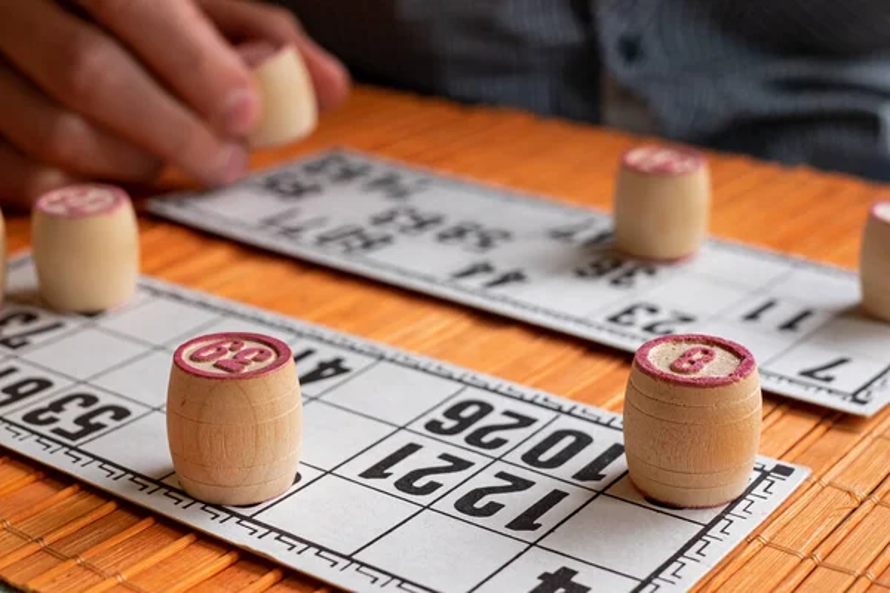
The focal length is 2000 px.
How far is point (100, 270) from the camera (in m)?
0.40
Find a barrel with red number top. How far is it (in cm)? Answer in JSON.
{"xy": [235, 417], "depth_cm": 31.6}
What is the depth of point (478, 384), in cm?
36.5
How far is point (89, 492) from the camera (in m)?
0.33
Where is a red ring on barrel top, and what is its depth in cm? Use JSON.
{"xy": [260, 338], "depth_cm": 33.0}
